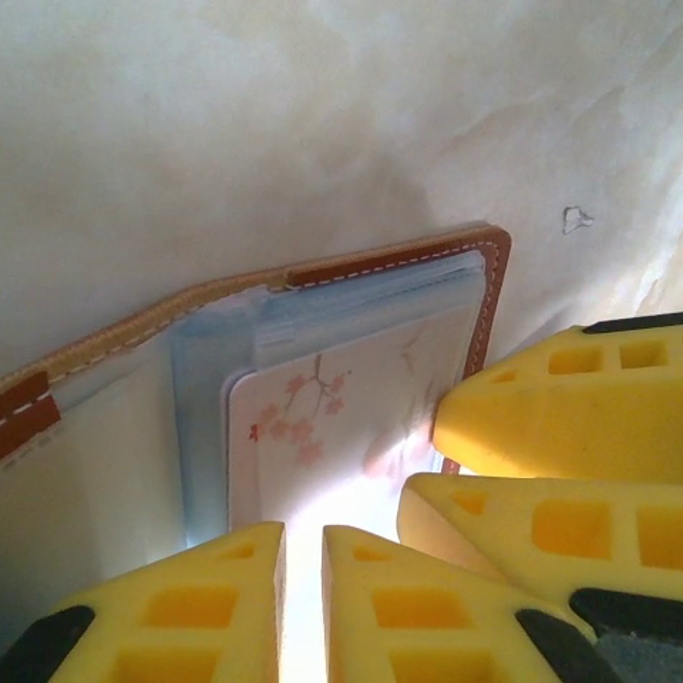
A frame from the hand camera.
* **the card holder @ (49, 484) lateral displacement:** left: 0.04 metres
